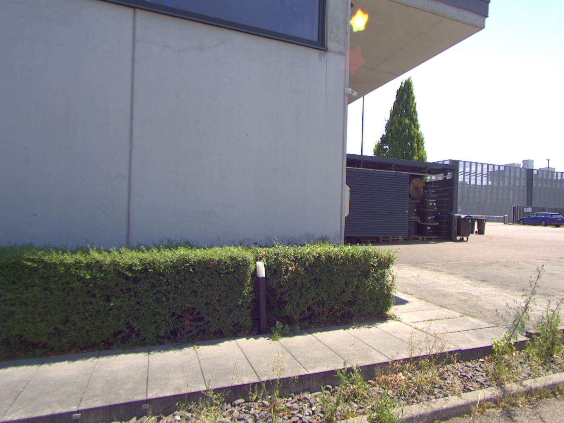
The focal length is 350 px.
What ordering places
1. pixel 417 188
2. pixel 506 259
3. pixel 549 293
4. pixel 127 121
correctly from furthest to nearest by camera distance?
1. pixel 417 188
2. pixel 506 259
3. pixel 549 293
4. pixel 127 121

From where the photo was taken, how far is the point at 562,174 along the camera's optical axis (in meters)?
61.8

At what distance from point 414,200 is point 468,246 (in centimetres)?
463

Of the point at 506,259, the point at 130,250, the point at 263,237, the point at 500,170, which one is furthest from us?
the point at 500,170

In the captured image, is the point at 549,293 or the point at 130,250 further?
the point at 549,293

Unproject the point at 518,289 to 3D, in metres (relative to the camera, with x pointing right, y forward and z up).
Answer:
(4.20, 6.07, -1.33)

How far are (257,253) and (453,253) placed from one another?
9030 millimetres

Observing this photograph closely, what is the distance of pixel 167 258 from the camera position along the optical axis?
3.43m

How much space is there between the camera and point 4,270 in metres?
2.91

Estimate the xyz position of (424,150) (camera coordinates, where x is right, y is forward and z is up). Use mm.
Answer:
(9208, 22291, 3803)

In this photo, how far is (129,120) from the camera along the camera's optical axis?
4.33 metres

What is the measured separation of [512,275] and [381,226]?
7.96 m

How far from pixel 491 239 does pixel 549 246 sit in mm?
2635

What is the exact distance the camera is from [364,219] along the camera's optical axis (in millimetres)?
14956

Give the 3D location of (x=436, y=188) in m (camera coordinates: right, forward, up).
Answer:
(7.80, 17.32, 1.14)

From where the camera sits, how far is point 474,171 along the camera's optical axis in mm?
54262

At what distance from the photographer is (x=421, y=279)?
6752 millimetres

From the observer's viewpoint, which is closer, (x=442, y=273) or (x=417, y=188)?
(x=442, y=273)

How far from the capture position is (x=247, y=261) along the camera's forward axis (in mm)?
3625

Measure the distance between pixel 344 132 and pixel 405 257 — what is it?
5.59m

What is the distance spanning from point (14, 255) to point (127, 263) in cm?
93

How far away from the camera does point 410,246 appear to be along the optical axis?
13266 millimetres

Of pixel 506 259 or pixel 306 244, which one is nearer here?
pixel 306 244
